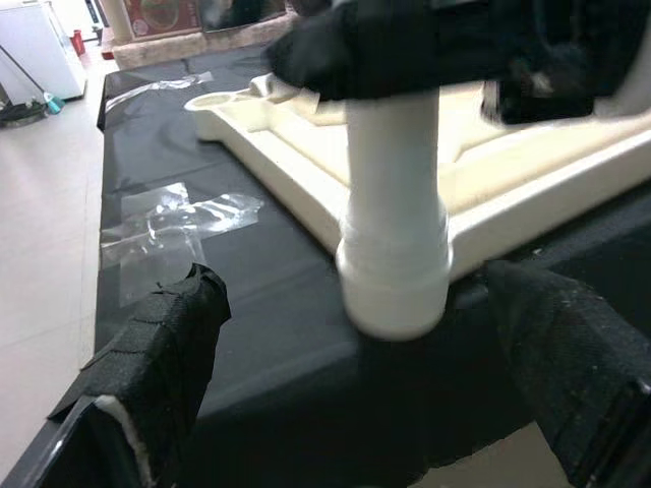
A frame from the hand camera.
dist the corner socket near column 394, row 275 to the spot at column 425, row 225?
3 cm
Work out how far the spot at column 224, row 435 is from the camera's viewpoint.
20 cm
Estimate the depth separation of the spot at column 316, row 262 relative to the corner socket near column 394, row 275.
8 cm
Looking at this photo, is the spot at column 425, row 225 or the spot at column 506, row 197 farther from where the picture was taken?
The spot at column 506, row 197
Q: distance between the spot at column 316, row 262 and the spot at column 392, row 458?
13 cm
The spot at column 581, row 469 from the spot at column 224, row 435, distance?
17 cm
